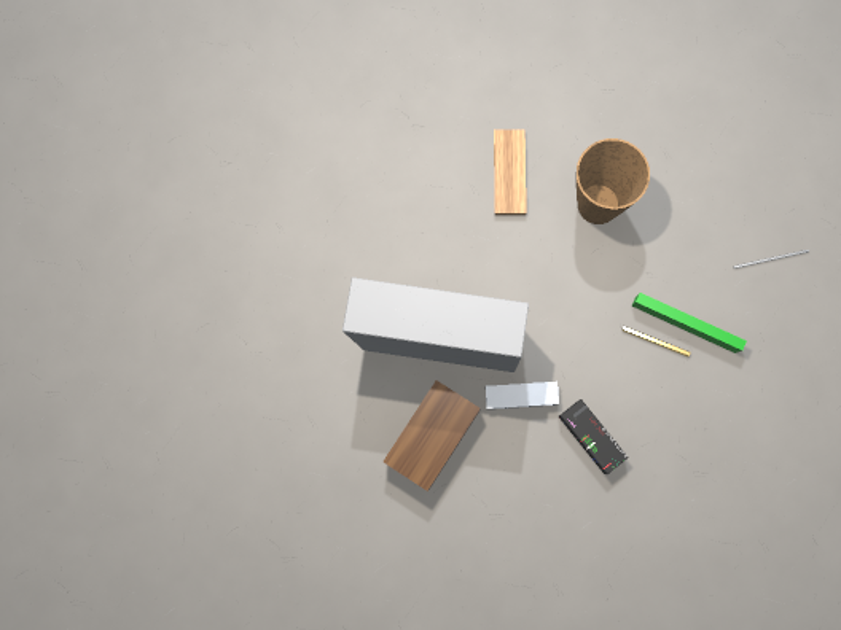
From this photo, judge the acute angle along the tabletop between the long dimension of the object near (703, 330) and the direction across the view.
26 deg
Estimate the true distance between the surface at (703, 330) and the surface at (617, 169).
17.6 cm
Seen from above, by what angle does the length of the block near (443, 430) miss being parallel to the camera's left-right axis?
57 deg
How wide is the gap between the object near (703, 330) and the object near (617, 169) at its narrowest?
7.7 cm
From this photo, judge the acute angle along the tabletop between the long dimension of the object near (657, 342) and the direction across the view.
23 deg
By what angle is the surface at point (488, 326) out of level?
0 deg
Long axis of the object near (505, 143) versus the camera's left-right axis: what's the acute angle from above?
90 deg
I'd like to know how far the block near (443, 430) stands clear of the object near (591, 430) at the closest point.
7.6 cm
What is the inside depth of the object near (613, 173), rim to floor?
8.0 cm
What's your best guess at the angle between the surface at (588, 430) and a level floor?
1 deg
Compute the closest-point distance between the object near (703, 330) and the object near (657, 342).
1.8 cm
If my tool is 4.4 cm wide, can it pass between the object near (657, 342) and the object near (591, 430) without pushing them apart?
yes
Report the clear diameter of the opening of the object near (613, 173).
6.3 cm
